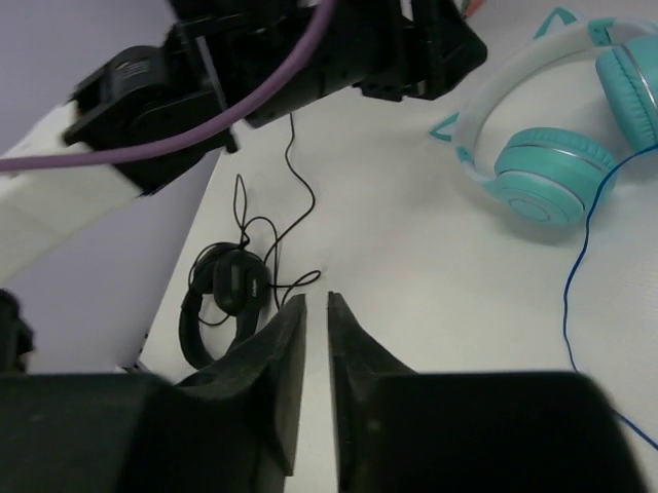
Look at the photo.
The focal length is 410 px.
Q1. Is the black headset seen at <231, 274> to the right or left of the gripper in the image?
A) left
B) right
A1. A) left

Q2. The gripper should line up with the pointed cat ear seen at <562, 15>; which way should it move sideways?
A) right
B) left
A2. A) right

Q3. If the gripper moves 100 mm forward, will its fingertips overshoot the black headset seen at <231, 274>?
A) No
B) Yes
A3. A) No

Q4. If the robot picked up the pointed cat ear seen at <562, 15>, which way would it have to carry it in the image to reach the black headset seen at <231, 274>, down or up?
A) down
B) up
A4. A) down

